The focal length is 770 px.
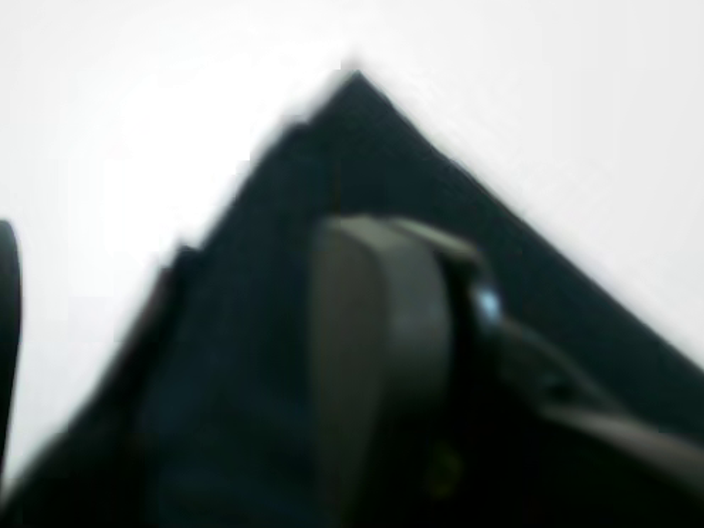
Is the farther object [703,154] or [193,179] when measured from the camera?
[703,154]

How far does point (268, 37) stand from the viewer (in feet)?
0.869

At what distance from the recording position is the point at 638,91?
335 mm

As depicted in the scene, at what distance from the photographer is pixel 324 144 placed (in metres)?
0.261

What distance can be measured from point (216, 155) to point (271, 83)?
3.5 centimetres

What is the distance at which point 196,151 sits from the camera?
0.239 m

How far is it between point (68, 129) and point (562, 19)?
0.201 m

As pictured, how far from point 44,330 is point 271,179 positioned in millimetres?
87

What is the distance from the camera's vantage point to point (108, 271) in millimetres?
212

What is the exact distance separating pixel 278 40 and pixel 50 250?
0.110m

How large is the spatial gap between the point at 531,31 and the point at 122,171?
0.173 meters

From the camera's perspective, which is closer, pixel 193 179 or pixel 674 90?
pixel 193 179

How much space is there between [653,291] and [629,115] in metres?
0.071

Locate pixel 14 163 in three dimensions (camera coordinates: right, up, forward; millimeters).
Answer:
(-97, 30, 210)

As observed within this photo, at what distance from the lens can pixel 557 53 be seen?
12.71 inches

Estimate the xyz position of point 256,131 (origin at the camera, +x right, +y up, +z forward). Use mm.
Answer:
(-32, 42, 251)

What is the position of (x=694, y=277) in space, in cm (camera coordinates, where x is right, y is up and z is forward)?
(12.2, -0.6, 32.0)

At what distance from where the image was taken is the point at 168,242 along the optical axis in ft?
0.737

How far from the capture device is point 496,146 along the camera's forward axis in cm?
29.6

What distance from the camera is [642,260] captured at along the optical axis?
0.310 m
